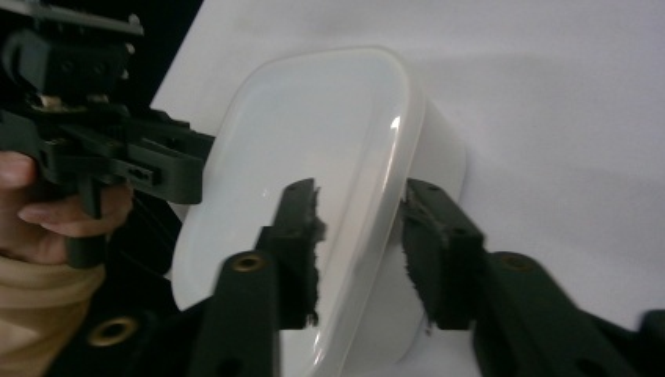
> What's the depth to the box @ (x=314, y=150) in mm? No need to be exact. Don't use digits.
one hundred twenty-seven millimetres
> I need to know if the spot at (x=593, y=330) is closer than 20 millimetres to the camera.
no
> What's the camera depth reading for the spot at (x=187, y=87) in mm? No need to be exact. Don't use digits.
three hundred ninety-seven millimetres
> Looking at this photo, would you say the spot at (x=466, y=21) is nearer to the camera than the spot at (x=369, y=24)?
yes
